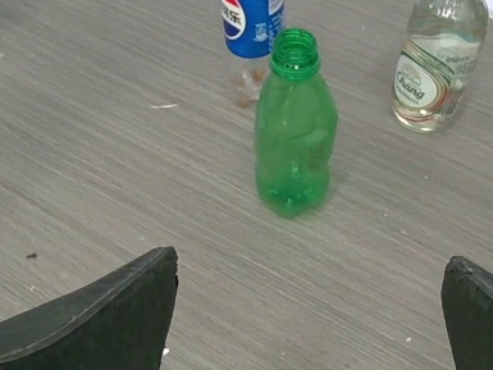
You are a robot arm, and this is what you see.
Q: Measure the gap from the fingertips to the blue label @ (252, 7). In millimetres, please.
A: Roughly 296 mm.
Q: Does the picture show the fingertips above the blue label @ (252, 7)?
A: No.
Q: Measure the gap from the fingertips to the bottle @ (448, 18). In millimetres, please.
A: Roughly 305 mm.
